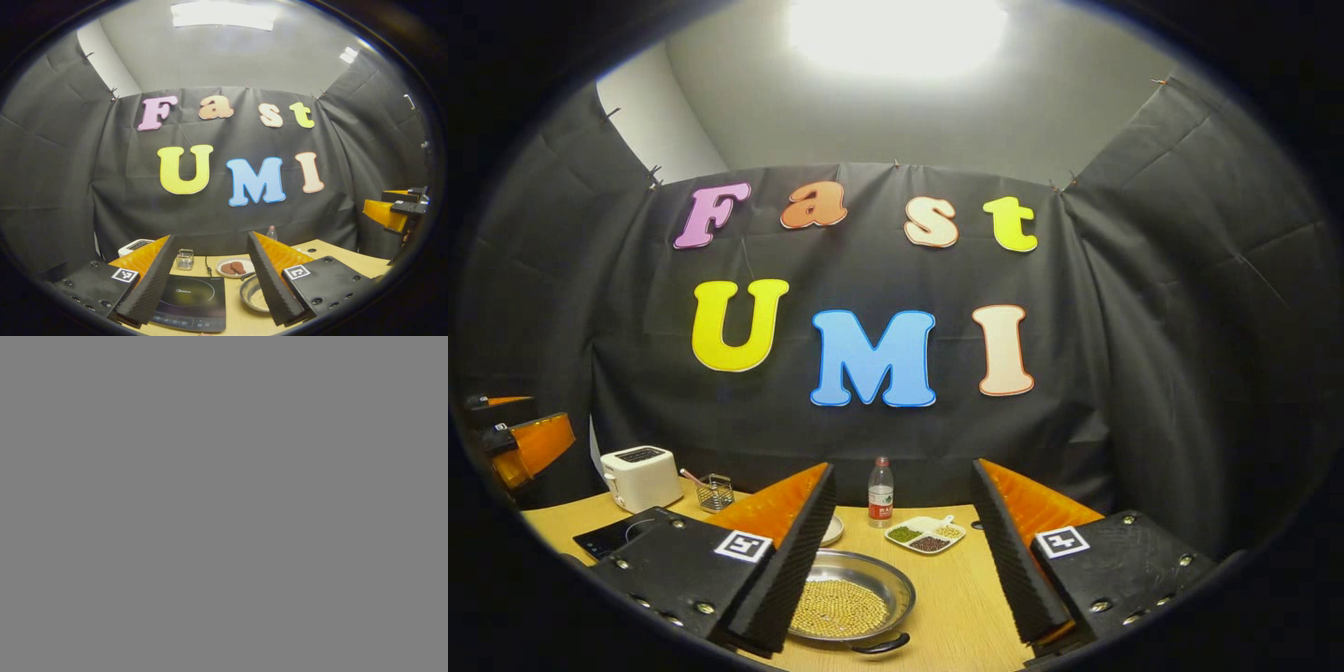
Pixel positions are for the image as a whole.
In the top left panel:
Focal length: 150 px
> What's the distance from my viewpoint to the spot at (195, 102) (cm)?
110.4 cm
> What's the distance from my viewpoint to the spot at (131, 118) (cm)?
99.3 cm
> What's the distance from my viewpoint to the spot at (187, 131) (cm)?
101.2 cm
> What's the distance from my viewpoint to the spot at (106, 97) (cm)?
93.7 cm
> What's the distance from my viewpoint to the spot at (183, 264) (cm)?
61.9 cm
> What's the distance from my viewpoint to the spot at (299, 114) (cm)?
116.4 cm
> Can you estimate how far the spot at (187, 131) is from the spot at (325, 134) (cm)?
122.1 cm
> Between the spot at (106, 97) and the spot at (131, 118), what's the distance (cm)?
45.9 cm
